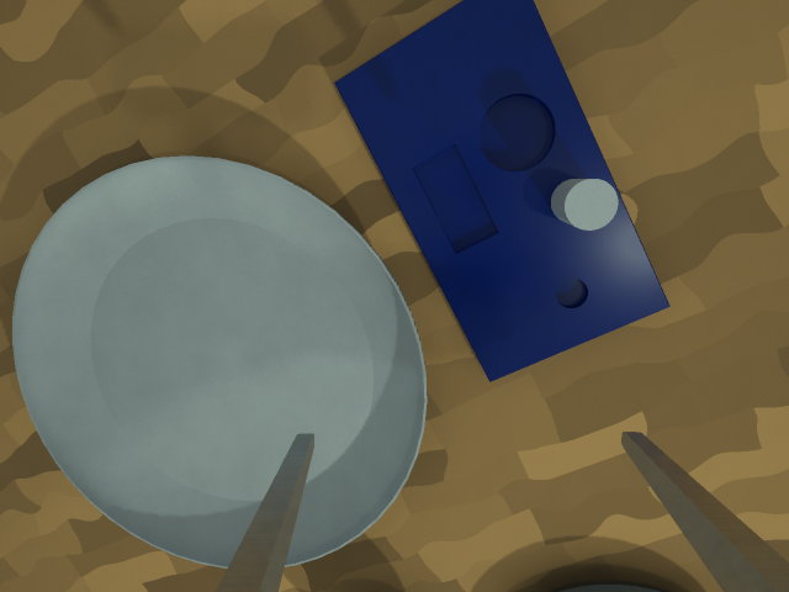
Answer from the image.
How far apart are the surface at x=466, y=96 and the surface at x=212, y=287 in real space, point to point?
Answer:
~14.8 centimetres
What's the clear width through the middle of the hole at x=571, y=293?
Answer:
~1.3 centimetres
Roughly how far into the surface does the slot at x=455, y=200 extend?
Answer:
~0.3 centimetres
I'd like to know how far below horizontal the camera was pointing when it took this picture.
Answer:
~74°
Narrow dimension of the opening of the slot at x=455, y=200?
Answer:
~2.0 centimetres
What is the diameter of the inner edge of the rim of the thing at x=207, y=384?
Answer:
~20.7 centimetres
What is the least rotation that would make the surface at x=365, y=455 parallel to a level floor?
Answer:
~17°
